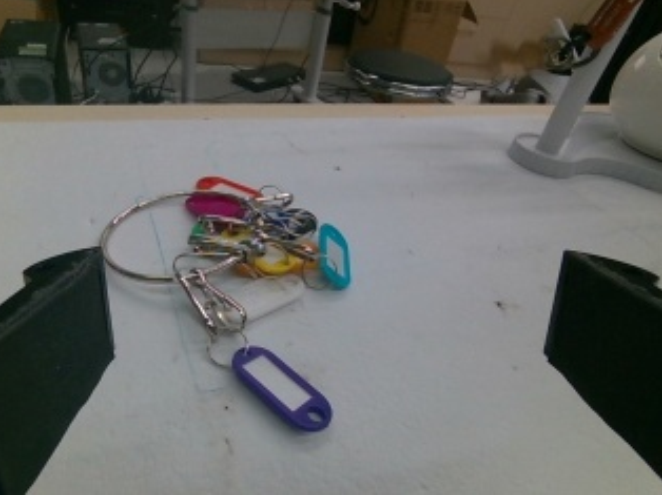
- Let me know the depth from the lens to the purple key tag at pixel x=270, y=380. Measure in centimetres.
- Approximately 19.0 cm.
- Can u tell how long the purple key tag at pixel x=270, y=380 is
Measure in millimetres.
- Approximately 48 mm.
